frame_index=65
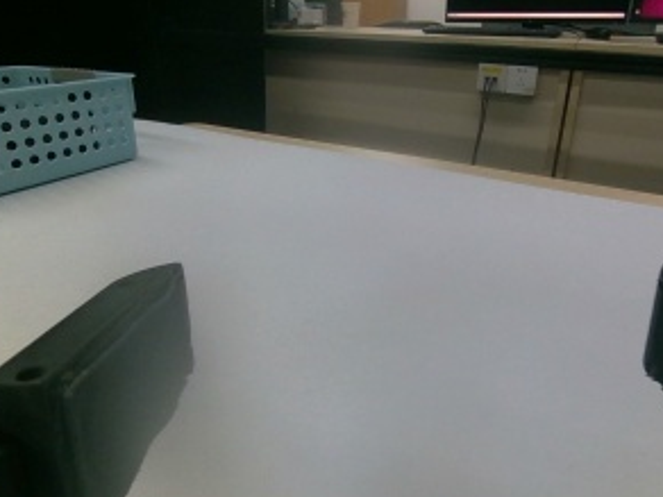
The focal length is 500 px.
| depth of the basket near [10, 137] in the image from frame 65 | 42.8 cm |
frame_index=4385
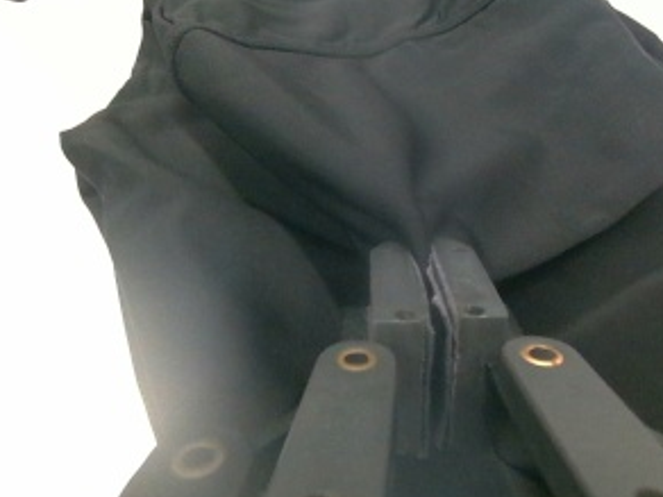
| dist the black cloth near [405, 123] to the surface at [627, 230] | 7.3 cm |
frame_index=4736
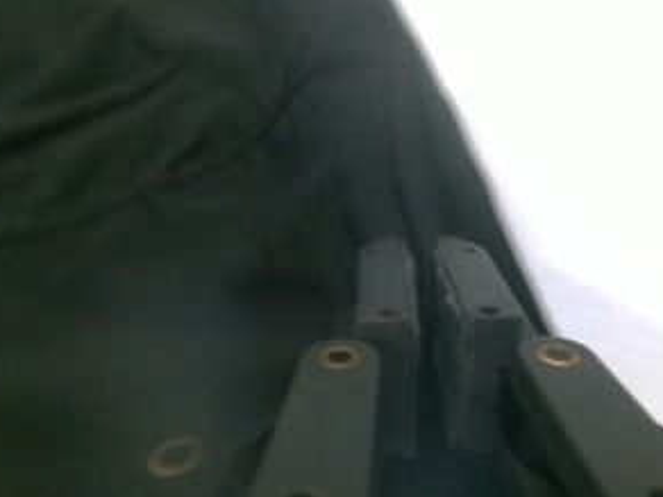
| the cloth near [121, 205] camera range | 17.5 cm |
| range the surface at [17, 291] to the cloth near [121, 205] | 4.2 cm |
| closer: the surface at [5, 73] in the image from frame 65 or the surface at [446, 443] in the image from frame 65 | the surface at [446, 443] in the image from frame 65 |
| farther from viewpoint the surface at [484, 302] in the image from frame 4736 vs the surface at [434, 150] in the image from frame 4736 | the surface at [434, 150] in the image from frame 4736 |
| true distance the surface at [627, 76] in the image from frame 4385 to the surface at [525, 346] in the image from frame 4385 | 13.3 cm |
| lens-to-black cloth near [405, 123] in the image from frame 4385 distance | 15.7 cm |
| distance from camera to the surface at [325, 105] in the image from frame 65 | 172.5 cm |
